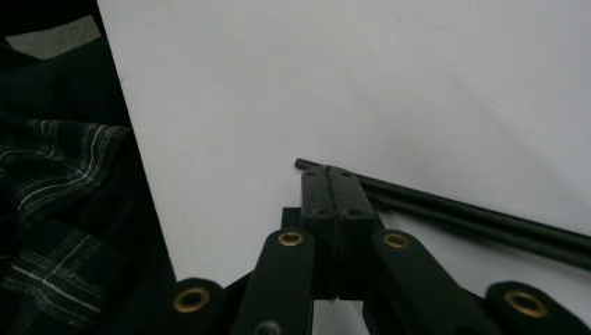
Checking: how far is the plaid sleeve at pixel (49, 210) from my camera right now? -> Close to 0.205 m.
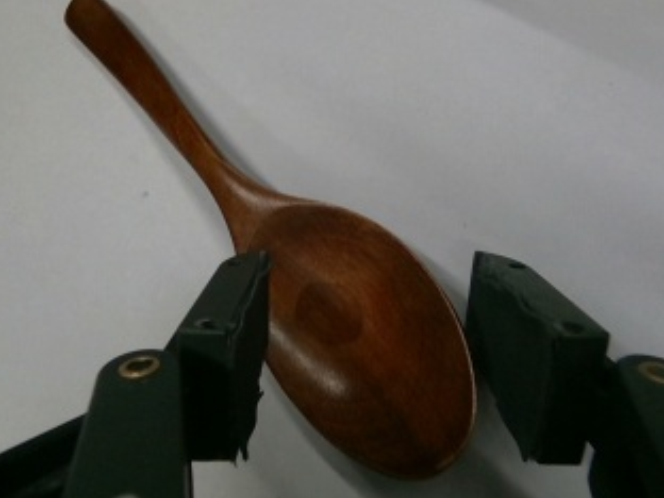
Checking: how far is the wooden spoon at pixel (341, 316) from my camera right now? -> Close to 0.091 m.
